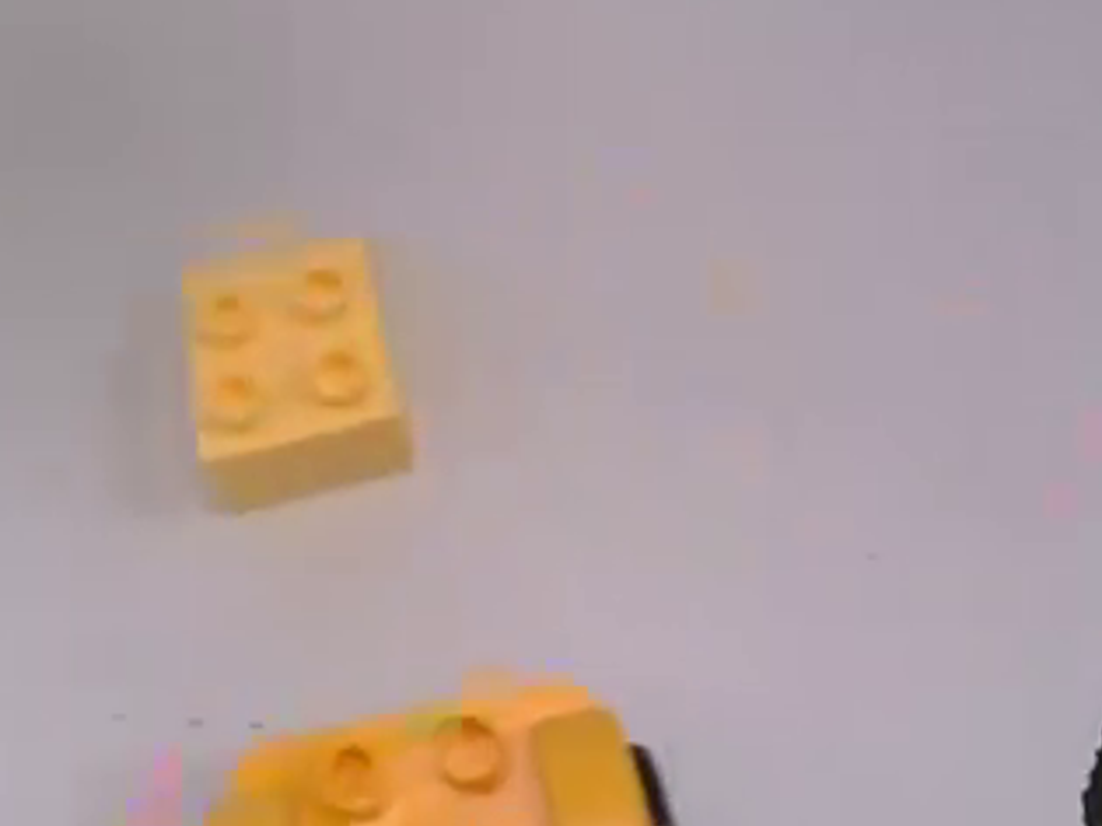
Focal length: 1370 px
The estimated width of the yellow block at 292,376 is 3.2 centimetres.
